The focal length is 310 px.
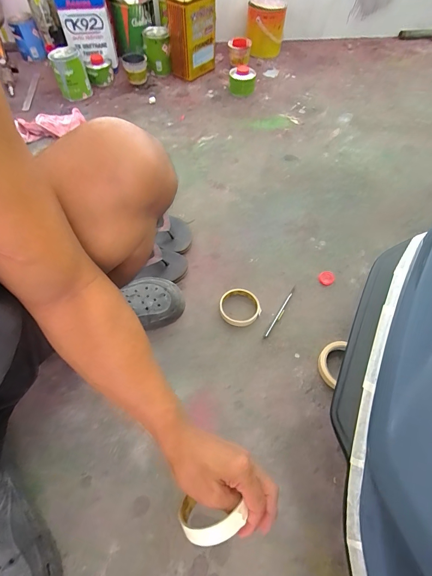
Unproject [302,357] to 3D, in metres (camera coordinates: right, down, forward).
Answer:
(0.172, 0.138, 0.628)

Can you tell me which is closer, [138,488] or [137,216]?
[137,216]

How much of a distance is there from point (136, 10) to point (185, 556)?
1658mm

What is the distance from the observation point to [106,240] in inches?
13.79

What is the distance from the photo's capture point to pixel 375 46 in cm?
132.7

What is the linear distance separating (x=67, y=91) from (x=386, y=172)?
1.12 m

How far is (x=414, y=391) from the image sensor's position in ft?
1.12

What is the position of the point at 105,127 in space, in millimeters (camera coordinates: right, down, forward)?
(-115, -168, 329)

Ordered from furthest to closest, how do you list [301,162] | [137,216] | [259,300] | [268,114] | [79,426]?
[268,114] → [301,162] → [259,300] → [79,426] → [137,216]

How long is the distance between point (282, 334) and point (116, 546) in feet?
1.47

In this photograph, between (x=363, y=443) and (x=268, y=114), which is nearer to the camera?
(x=363, y=443)

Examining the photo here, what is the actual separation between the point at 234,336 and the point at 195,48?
1.14 meters

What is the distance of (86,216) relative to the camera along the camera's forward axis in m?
0.34

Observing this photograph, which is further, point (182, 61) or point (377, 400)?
point (182, 61)

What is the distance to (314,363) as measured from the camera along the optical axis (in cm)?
62.1

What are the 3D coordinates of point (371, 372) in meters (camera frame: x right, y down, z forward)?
(0.205, 0.112, 0.415)

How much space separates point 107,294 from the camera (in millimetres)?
337

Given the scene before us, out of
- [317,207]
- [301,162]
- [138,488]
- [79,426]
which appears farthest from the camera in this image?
[301,162]

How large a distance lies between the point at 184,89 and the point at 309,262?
0.89 m

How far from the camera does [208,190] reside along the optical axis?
0.89 metres

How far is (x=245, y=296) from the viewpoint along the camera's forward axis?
69.5 centimetres

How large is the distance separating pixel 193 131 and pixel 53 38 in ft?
2.53

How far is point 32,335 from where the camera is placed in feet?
1.39
